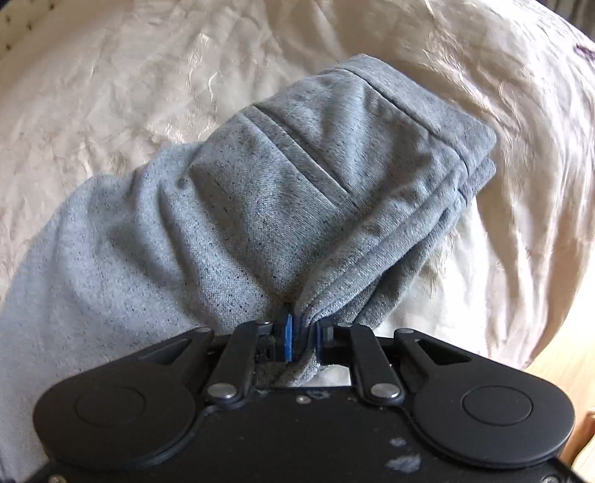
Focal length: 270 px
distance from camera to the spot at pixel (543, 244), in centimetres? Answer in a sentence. The spot at pixel (543, 244) is at a depth of 16.4 cm.
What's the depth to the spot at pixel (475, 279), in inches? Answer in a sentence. In this image, the depth of the spot at pixel (475, 279) is roughly 6.9 in.
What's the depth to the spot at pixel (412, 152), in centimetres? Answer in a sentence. Along the camera's viewing axis, the spot at pixel (412, 152) is 13.1 cm out.
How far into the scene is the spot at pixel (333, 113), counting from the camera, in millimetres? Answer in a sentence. Along the camera's viewing axis, the spot at pixel (333, 113) is 141 mm out.
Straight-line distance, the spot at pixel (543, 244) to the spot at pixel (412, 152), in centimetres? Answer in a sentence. The distance separating the spot at pixel (543, 244) and the spot at pixel (412, 152) is roughly 14.6 cm.
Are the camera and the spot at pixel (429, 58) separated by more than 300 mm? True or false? false
